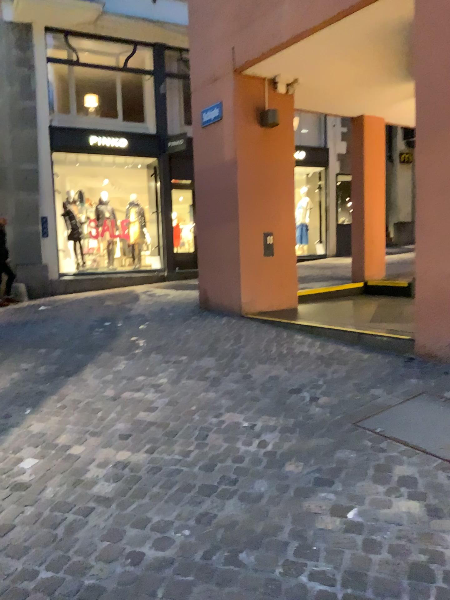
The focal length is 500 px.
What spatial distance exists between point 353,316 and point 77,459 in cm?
303

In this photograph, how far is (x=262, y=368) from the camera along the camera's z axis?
4043mm

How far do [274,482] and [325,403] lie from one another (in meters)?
0.99

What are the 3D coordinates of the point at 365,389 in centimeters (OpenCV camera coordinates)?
(98, 66, 344)

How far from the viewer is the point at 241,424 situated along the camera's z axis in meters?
3.04

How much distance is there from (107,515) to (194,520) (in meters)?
0.40

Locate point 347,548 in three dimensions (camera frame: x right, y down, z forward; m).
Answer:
(0.46, 0.96, 1.87)

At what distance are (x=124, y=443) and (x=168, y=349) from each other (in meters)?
1.89

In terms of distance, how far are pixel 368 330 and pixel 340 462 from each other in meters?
2.14

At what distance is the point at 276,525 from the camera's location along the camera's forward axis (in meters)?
2.05

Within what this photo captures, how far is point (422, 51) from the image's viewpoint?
12.7ft

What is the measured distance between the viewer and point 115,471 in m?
2.58

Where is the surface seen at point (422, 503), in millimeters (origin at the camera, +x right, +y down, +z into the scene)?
(837, 891, 2113)

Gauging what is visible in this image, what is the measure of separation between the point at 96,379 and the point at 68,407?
0.56 meters

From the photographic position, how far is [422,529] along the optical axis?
6.41 ft

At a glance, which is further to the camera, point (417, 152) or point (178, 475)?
point (417, 152)

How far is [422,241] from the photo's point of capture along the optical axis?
3.78 metres

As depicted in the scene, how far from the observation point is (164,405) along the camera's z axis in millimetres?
3414

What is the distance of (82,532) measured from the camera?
2.11 metres

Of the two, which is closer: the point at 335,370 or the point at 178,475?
the point at 178,475
